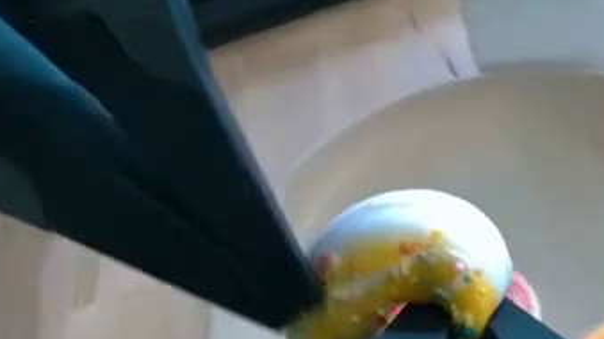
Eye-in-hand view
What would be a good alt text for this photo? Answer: A blurry close-up of dark gripper fingers at a white and yellow speckled object above a pale round surface.
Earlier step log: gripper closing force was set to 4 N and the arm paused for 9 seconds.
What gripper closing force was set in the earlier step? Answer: 4 N
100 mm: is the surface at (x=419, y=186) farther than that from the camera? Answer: Yes.
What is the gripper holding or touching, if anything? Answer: It appears to be gripping a rounded white item with a yellow, speckled coating.
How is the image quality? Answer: Blurry, with low detail
